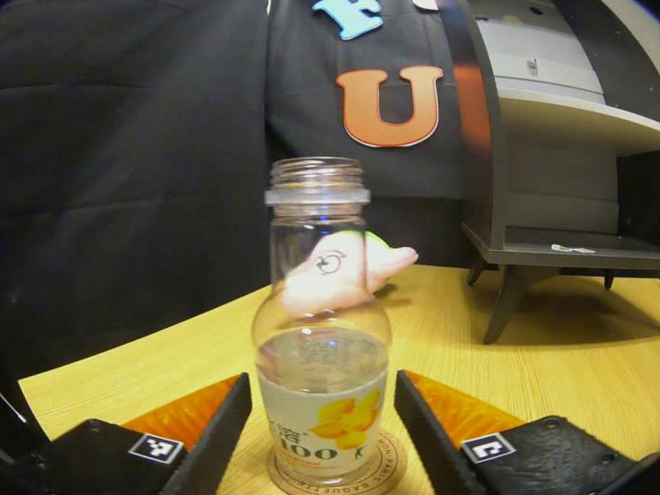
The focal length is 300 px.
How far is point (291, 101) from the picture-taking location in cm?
77.2

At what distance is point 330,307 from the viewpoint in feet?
0.361

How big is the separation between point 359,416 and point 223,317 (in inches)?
14.62

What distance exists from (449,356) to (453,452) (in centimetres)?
27.9

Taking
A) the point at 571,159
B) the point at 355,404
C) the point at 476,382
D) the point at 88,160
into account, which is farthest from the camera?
the point at 88,160

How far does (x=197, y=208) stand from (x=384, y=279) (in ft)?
1.727

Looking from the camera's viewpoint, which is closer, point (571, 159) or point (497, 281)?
point (571, 159)

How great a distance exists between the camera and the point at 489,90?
23.4 centimetres

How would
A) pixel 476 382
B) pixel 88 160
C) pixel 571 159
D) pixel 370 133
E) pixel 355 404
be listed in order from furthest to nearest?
pixel 370 133 → pixel 88 160 → pixel 571 159 → pixel 476 382 → pixel 355 404

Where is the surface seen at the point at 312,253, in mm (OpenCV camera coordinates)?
(-7, 2, 110)

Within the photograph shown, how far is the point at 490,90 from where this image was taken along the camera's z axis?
0.768 feet

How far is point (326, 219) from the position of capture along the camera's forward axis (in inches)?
4.24

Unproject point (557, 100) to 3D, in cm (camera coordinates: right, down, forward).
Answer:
(23.9, -17.7, 20.2)

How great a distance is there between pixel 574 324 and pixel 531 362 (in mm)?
157

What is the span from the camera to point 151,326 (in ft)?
2.111

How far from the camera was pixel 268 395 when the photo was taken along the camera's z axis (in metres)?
0.113

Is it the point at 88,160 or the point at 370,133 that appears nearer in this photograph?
the point at 88,160

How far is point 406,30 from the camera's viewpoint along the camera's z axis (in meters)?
0.615

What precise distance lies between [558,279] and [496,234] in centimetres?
43.8

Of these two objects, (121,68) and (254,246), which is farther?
(254,246)

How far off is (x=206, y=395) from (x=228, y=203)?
71.5 centimetres

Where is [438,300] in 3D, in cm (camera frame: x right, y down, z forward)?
(19.2, 10.8, 49.0)

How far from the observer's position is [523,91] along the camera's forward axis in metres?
0.216
